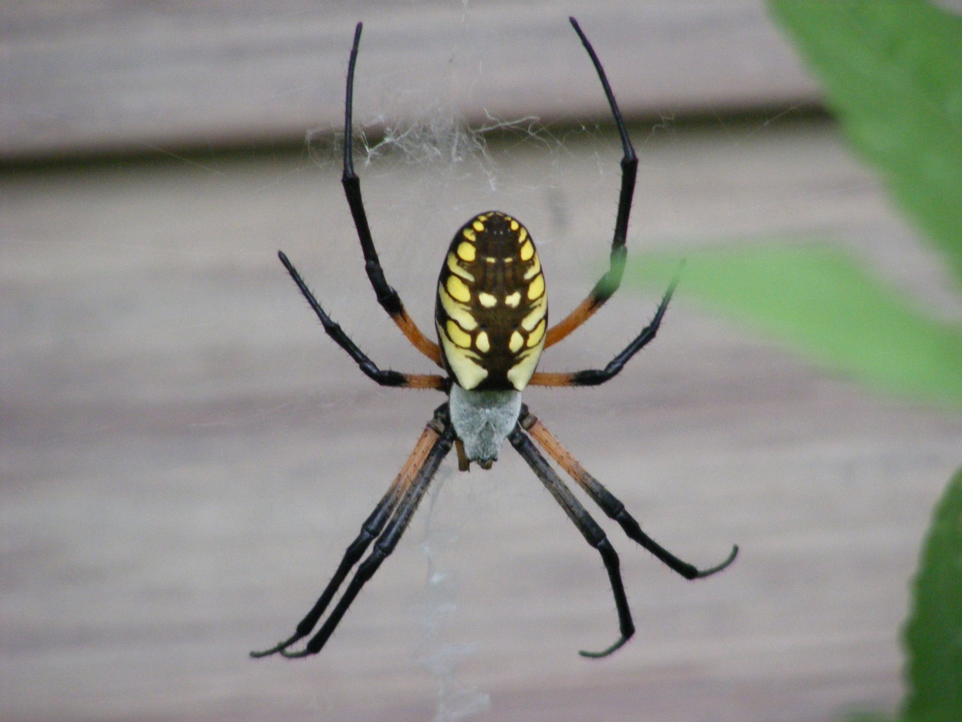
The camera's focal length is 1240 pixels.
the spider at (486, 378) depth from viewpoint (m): 0.115
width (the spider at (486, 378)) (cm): 4.3
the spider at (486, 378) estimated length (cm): 6.4
